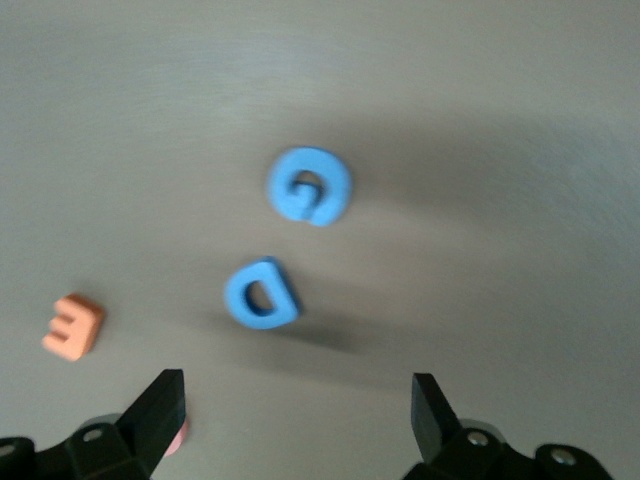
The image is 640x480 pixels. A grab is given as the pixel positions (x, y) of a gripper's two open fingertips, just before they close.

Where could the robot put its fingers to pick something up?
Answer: [[265, 138], [356, 229]]

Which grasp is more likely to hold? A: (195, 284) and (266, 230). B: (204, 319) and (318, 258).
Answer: B

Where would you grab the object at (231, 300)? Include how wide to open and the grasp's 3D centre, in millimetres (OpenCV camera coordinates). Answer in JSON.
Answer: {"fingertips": [[215, 313], [309, 274]], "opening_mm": 51, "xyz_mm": [-29, 24, 182]}

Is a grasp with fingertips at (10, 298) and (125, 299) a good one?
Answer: No

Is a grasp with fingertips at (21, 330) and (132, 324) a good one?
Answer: Yes

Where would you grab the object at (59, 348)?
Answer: [[38, 306], [114, 347]]

